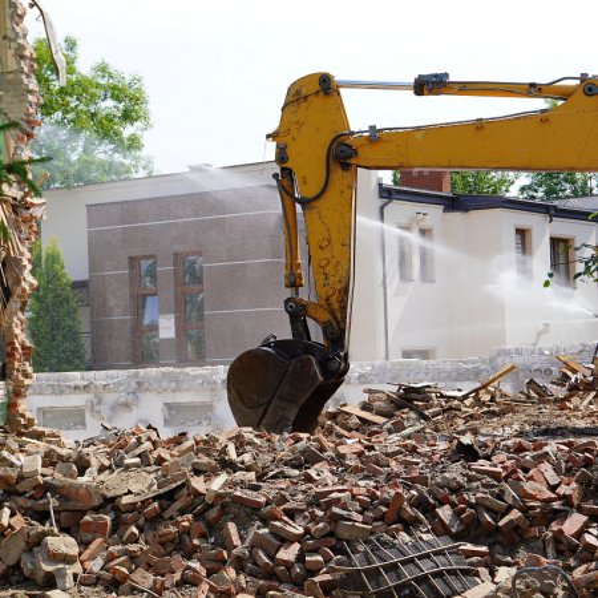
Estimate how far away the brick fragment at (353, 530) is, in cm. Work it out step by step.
Edges: (335, 529), (371, 533)
Actual span ≈ 23.5 cm
Span in pixels = √((371 - 335)² + (533 - 529)²) = 36 px
Focal length ≈ 1230 px
Depth = focal length × actual span / span in pixels = 1230 × 23.5 / 36 = 802.9 cm
